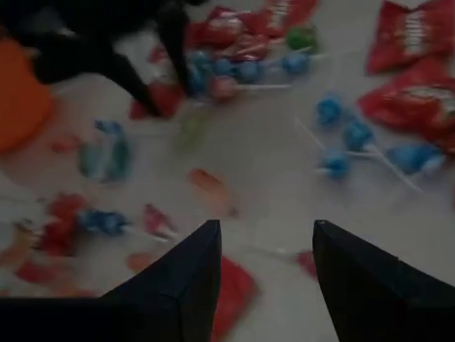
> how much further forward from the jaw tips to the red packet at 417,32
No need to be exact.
around 21 cm
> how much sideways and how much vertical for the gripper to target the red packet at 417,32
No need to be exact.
15 cm right, 8 cm up
